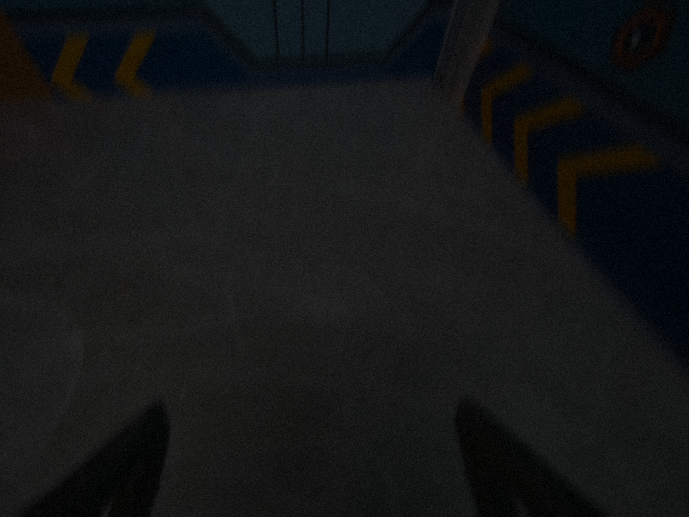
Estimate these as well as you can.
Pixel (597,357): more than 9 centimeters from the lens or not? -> yes
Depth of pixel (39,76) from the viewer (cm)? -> 34.4 centimeters
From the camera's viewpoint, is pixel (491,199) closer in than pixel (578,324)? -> no
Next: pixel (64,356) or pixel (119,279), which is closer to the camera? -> pixel (64,356)
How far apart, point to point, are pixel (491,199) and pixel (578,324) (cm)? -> 11.8 centimeters
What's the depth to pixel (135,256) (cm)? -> 21.1 centimeters
